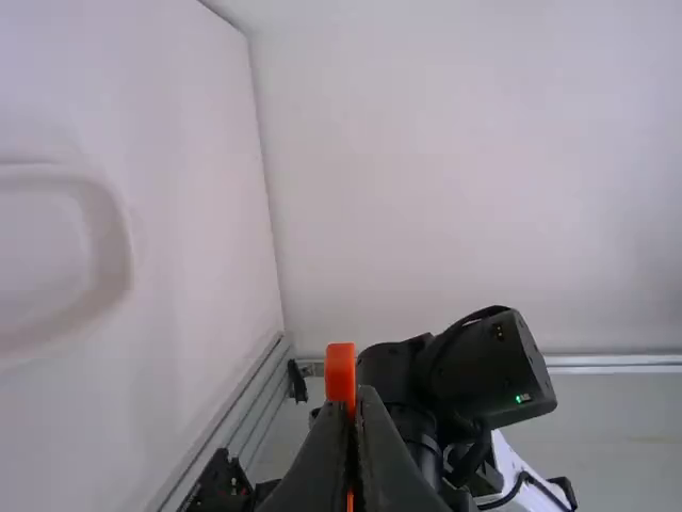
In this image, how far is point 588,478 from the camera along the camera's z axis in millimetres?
811

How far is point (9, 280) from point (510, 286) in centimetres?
92.5

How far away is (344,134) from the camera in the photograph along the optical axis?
3.100 feet

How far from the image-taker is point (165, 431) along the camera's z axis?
543 millimetres

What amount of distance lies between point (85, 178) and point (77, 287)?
108mm

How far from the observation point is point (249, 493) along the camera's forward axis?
1.859ft

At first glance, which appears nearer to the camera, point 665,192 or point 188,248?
point 188,248

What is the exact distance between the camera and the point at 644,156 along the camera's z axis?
0.88m

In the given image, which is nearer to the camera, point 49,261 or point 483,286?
point 49,261

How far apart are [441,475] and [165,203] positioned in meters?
0.50

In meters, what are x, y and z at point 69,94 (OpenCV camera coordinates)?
(-0.286, -0.169, 0.419)

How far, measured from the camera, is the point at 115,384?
460 millimetres

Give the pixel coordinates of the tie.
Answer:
(339, 373)

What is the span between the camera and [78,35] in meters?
0.43

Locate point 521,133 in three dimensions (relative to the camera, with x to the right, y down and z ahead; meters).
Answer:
(0.371, -0.273, 0.897)

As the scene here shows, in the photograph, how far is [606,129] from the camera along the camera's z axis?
875 mm

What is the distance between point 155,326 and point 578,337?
93.8cm

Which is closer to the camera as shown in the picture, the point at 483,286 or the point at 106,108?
the point at 106,108
